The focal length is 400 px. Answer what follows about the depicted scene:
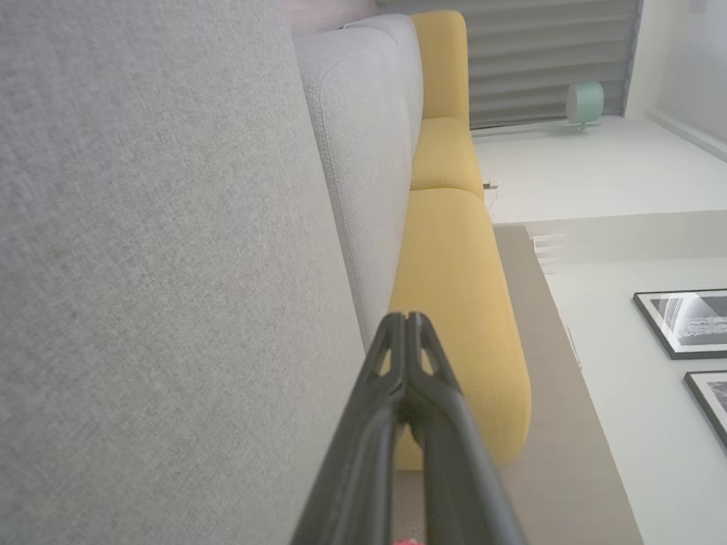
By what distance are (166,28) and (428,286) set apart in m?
0.952

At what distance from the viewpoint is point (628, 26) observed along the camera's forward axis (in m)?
3.066

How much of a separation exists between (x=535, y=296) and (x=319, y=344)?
1.341 meters

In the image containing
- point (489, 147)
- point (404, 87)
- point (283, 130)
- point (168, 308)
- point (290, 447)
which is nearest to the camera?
point (168, 308)

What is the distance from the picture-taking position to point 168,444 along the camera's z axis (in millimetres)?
184

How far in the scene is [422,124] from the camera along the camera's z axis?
260.3 cm

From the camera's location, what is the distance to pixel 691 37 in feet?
9.221

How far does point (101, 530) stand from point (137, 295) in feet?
0.302

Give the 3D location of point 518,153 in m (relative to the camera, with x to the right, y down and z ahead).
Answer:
(1.160, -0.894, 2.892)

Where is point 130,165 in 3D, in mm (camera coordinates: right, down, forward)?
(-96, -45, 174)

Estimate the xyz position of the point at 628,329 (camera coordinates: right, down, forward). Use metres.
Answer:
(1.175, 0.249, 1.620)

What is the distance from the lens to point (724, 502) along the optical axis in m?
0.970

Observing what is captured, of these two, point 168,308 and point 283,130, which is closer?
point 168,308

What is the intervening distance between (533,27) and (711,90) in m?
1.437

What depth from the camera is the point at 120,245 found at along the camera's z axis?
167 mm

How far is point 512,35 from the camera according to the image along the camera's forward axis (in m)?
3.238

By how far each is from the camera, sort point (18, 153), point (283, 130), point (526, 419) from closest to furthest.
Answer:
point (18, 153), point (283, 130), point (526, 419)

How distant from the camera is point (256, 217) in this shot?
0.268 metres

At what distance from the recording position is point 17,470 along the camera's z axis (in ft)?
0.419

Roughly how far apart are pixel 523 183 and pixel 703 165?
1183 mm

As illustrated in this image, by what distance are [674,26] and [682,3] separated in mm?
160

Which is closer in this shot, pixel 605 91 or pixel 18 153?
pixel 18 153

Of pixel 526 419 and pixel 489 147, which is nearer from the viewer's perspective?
pixel 526 419
